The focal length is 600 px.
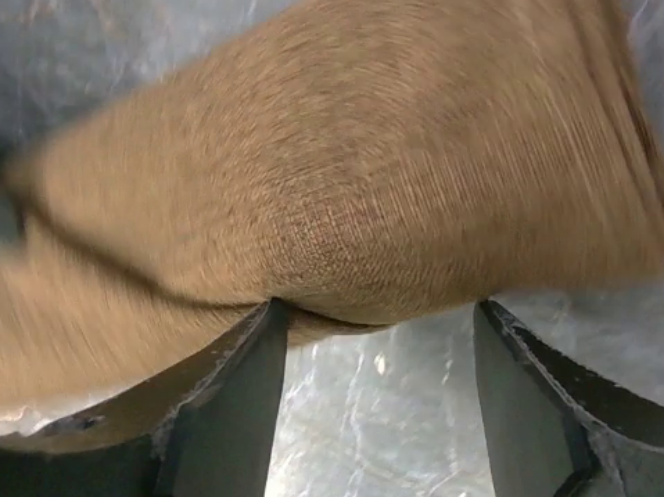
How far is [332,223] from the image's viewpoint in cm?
13.9

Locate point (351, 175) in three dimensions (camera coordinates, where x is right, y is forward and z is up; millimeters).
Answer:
(5, 137, 17)

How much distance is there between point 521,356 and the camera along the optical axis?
0.10 metres

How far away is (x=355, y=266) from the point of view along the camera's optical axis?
0.14m

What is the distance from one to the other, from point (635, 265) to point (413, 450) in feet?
0.27

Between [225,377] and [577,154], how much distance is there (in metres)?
0.09

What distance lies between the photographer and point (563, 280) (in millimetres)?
138

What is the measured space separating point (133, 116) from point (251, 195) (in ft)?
0.15

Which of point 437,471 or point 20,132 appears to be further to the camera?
point 20,132

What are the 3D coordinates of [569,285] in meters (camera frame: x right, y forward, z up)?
(0.057, 0.140, -0.009)

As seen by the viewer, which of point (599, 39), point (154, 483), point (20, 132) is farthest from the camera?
point (20, 132)

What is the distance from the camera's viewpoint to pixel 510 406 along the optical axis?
10.7 cm

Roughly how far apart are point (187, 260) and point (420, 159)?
0.07 m

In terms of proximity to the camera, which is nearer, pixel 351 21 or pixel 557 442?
pixel 557 442

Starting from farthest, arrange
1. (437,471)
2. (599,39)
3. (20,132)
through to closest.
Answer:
1. (20,132)
2. (437,471)
3. (599,39)

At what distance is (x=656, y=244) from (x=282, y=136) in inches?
3.53

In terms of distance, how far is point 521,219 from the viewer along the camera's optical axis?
0.431 feet

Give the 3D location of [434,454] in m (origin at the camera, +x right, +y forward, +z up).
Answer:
(0.030, 0.172, -0.060)

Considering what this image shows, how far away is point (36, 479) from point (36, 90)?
0.19 m

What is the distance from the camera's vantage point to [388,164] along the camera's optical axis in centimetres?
13.5

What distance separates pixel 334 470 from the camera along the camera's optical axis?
188 mm

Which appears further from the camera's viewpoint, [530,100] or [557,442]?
[530,100]

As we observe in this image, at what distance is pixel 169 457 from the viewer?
0.242ft
